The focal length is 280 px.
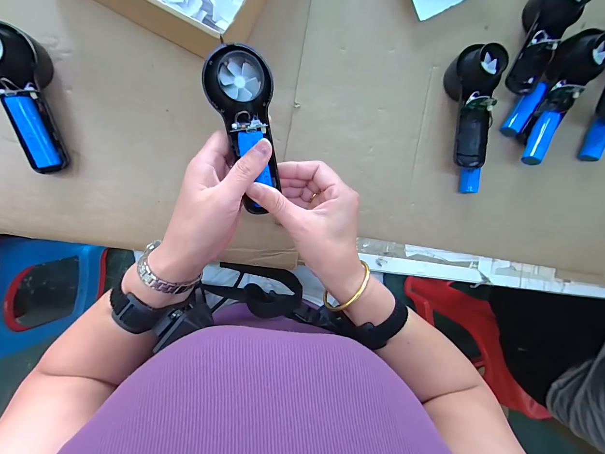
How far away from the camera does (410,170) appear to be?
15.04 inches

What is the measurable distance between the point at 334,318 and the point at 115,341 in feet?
0.75

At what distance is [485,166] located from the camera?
398 millimetres

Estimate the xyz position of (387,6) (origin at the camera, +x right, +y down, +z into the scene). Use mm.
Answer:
(109, -283, 357)

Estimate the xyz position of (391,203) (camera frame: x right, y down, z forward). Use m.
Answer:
(0.121, -0.033, 0.381)

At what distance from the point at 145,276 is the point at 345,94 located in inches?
12.42

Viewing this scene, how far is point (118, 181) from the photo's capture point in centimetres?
34.5

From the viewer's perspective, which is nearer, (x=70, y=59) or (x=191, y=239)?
(x=191, y=239)

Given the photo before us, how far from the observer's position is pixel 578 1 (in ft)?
1.13

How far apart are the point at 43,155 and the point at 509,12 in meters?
0.61

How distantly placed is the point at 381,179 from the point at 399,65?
5.94 inches

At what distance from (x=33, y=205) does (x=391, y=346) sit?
444 millimetres

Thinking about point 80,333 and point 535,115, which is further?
point 535,115

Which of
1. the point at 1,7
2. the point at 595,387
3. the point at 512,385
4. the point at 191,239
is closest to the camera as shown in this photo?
the point at 191,239

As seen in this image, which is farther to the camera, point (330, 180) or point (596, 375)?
point (596, 375)

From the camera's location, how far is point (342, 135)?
0.37 m

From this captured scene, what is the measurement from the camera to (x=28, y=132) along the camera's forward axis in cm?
29.8

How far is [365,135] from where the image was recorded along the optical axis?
0.37 metres

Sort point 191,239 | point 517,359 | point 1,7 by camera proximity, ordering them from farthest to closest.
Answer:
point 517,359 > point 1,7 > point 191,239

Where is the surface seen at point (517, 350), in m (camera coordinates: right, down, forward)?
(0.499, 0.287, 0.648)

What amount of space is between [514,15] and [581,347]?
2.066ft

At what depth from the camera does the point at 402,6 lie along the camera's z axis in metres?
0.36

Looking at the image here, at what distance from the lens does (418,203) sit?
38.6 cm
